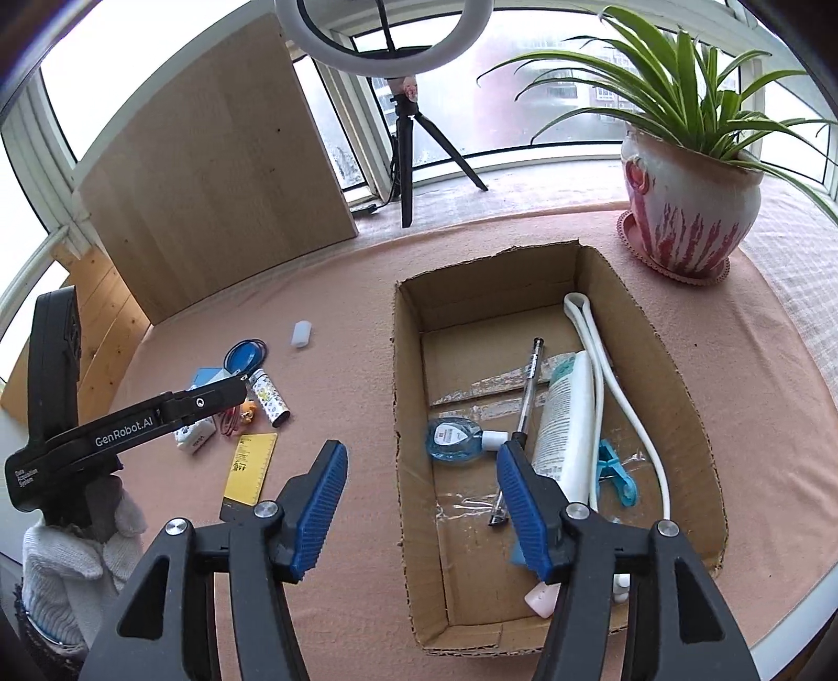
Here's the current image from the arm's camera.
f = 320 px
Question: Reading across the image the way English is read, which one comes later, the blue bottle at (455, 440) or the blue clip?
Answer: The blue clip

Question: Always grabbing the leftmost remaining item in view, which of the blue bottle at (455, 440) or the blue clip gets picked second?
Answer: The blue clip

